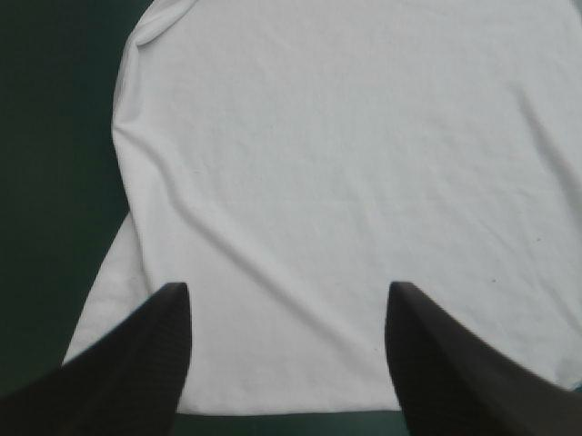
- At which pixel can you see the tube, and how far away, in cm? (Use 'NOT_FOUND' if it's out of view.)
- NOT_FOUND
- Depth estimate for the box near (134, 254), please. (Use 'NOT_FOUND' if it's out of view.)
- NOT_FOUND
- What's the camera depth reading for the T-shirt near (346, 163)? (Use 'NOT_FOUND' if it's out of view.)
- approximately 37.9 centimetres
- Straight-line distance, the surface at (103, 256) to the surface at (336, 391)?
- approximately 20.2 centimetres
